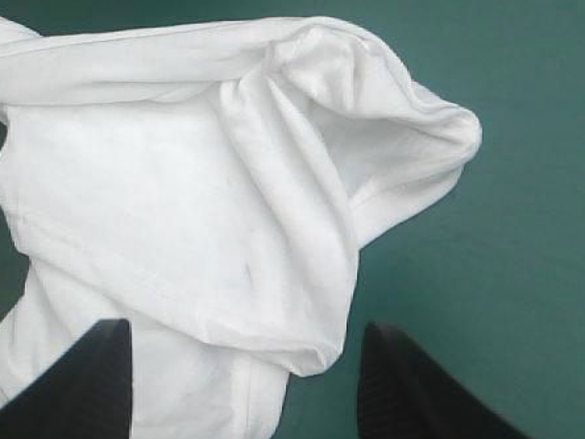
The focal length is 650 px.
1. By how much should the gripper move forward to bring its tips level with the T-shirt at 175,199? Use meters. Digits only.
0.196
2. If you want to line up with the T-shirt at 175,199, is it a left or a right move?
left
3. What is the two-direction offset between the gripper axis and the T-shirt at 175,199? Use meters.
left 0.033, then down 0.042
